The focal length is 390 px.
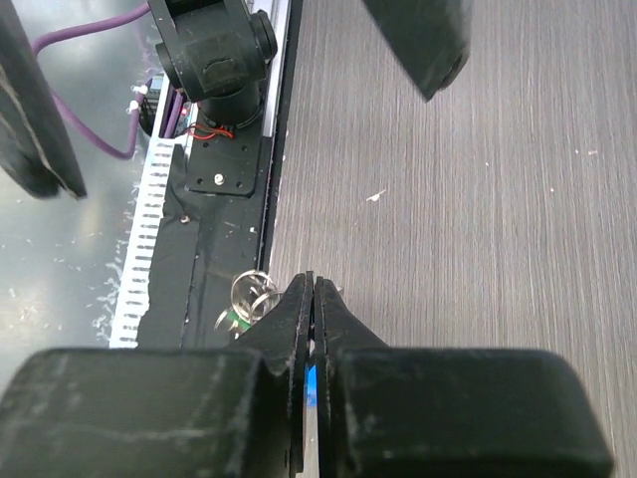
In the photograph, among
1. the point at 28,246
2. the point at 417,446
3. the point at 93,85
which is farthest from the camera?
the point at 93,85

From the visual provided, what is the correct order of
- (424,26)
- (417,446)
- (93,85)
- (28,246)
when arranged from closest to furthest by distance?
(417,446)
(424,26)
(28,246)
(93,85)

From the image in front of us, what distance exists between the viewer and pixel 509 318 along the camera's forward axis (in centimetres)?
37.3

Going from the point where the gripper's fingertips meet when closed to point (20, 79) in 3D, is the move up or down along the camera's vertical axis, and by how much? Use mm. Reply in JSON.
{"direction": "up", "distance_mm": 44}

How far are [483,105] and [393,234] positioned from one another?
18.1cm

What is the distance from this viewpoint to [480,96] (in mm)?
428

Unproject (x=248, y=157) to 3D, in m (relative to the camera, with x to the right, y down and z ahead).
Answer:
(-0.073, -0.082, 0.398)

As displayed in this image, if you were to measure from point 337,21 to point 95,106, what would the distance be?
11.28 inches

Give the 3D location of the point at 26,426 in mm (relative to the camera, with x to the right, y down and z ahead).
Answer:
(-23, 15, 30)

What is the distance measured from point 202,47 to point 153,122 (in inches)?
6.48

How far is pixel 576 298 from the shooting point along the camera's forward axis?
1.240ft

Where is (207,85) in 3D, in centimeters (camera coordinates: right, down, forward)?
(-8.6, -11.7, 29.5)

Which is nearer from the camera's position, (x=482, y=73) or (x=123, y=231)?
(x=123, y=231)

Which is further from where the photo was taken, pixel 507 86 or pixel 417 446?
pixel 507 86

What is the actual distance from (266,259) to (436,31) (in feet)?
1.040

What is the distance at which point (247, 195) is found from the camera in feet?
1.286

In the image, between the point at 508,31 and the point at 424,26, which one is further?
the point at 508,31

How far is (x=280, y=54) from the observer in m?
0.436

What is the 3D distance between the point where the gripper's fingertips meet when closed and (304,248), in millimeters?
237

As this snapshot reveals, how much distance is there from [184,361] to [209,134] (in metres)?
0.399

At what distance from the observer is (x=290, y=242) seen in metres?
0.387

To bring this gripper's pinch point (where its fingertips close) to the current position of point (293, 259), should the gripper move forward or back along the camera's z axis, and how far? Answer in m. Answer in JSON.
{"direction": "forward", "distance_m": 0.234}

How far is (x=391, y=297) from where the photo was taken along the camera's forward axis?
376 mm

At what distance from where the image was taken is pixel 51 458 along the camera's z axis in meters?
0.029

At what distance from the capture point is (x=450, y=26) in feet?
0.267

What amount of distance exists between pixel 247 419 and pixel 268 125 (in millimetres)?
405

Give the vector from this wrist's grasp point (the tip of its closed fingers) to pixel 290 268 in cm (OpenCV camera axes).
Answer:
(-2.6, 1.1, 23.2)
